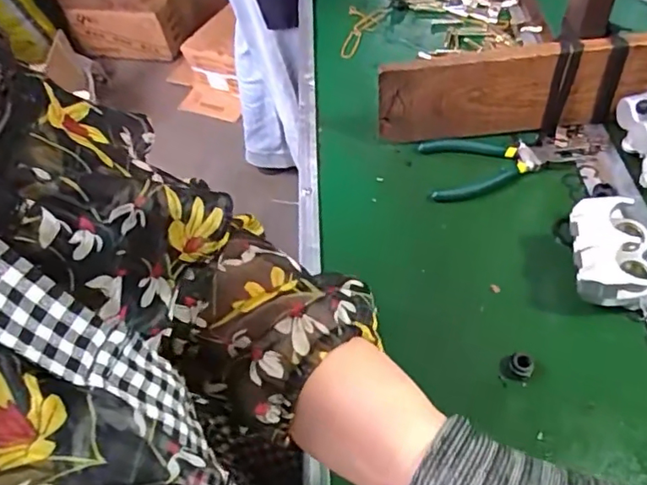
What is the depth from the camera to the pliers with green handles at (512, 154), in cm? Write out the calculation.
Edge pixels: (417, 152), (583, 152)
Actual size across the view ≈ 16.0 cm
Size in the image = 583 - 417 = 166 px
Focal length ≈ 550 px
Distance = focal length × actual size / size in the image = 550 × 16.0 / 166 = 53.0 cm
